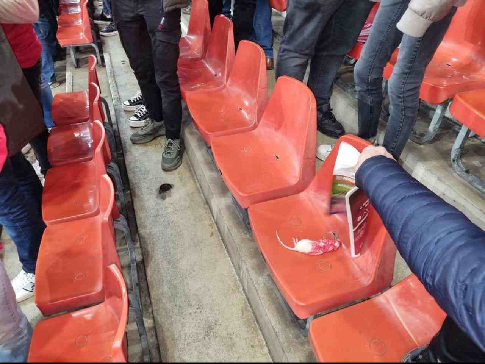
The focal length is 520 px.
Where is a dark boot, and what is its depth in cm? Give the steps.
Pixel: (328, 122)
Endpoints: (318, 107), (338, 137)
Apparent size = √((338 - 318)² + (137 - 107)²) = 36 px
Physical size ≈ 22.6 cm
Depth = focal length · physical size / apparent size = 520 · 22.6 / 36 = 326.4 cm
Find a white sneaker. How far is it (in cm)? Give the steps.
Pixel: (24, 285)
Endpoints: (20, 301), (26, 272)
Apparent size = √((26 - 20)² + (301 - 272)²) = 30 px
Physical size ≈ 14.5 cm
Depth = focal length · physical size / apparent size = 520 · 14.5 / 30 = 251.3 cm
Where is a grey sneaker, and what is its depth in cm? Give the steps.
Pixel: (148, 132)
Endpoints: (131, 141), (164, 124)
Apparent size = √((164 - 131)² + (141 - 124)²) = 37 px
Physical size ≈ 24.8 cm
Depth = focal length · physical size / apparent size = 520 · 24.8 / 37 = 348.5 cm
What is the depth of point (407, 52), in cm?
236.7
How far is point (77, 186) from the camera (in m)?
2.626
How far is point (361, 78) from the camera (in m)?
2.693
